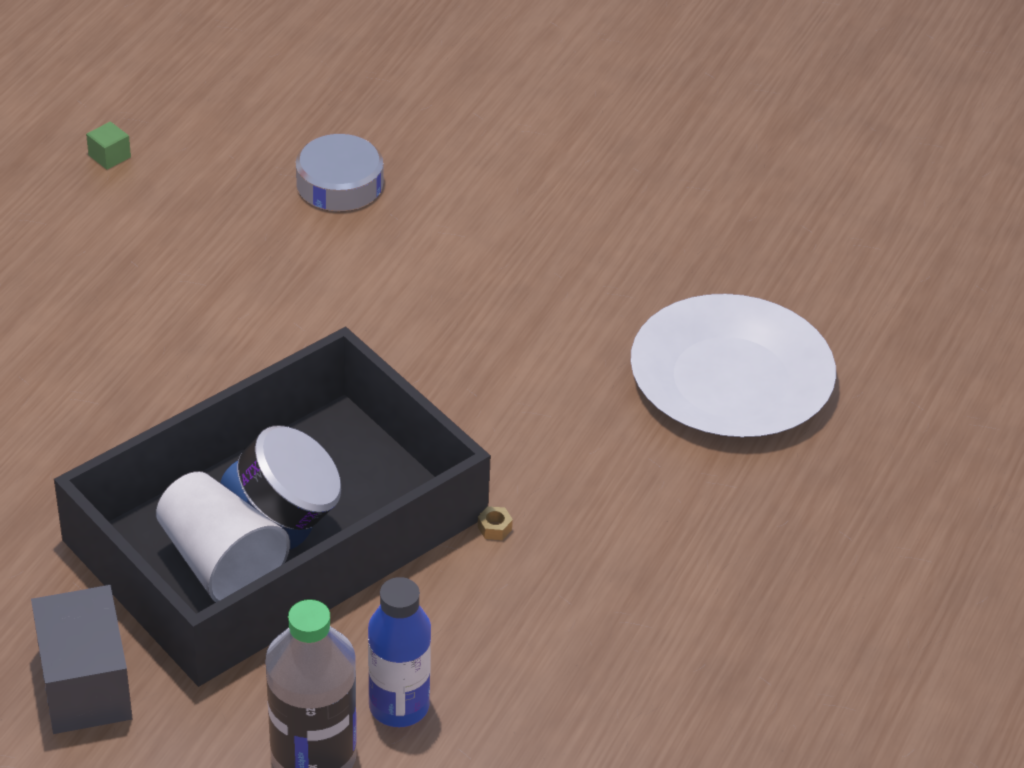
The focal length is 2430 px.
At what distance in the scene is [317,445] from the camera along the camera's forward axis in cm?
201.8

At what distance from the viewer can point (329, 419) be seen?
7.055 feet

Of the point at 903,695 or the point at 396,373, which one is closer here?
the point at 903,695

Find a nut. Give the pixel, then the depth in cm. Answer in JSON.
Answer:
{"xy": [495, 517], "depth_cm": 207.0}

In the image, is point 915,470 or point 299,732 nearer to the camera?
point 299,732

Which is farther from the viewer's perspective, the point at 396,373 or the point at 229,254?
the point at 229,254

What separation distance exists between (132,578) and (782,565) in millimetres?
543

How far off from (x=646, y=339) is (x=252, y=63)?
0.58 meters

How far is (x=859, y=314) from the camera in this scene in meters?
2.28

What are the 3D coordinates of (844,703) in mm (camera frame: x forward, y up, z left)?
(1947, -256, -267)

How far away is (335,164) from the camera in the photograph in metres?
2.35

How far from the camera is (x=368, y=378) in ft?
6.96

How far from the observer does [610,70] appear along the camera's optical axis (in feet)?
8.32

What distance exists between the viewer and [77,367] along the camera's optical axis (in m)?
2.19

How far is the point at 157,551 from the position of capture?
2032 millimetres

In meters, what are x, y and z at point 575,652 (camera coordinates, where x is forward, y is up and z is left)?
(1.975, -0.219, -0.052)

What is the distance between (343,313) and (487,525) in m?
0.31

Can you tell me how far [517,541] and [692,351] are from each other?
0.938ft

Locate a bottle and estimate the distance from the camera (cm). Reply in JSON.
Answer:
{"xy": [311, 692], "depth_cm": 178.9}
